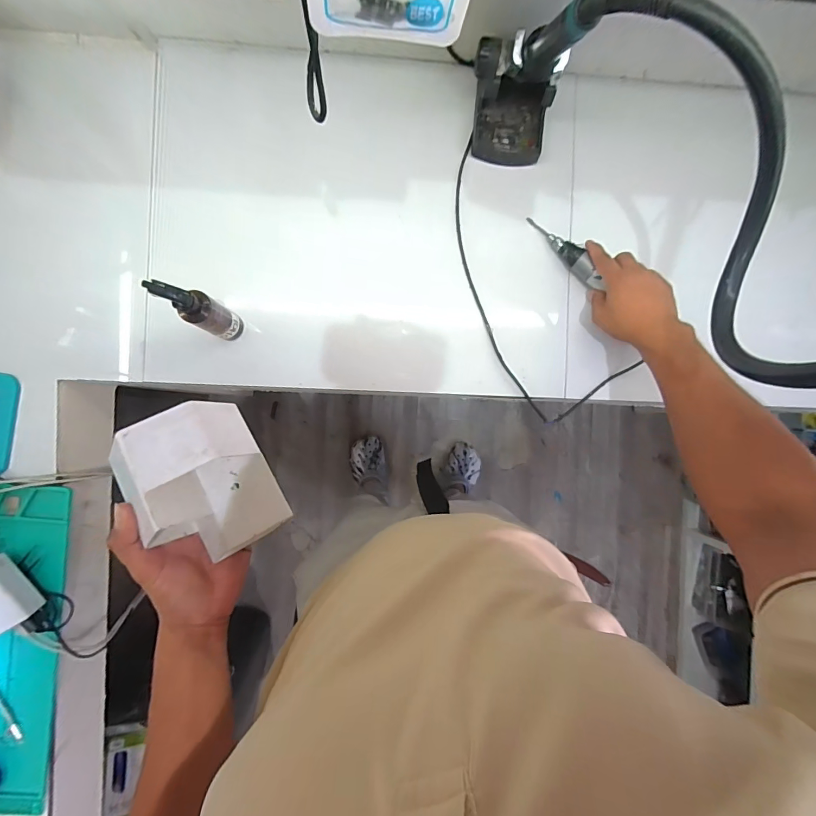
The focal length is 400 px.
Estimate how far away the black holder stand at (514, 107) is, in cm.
53.0
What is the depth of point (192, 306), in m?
0.465
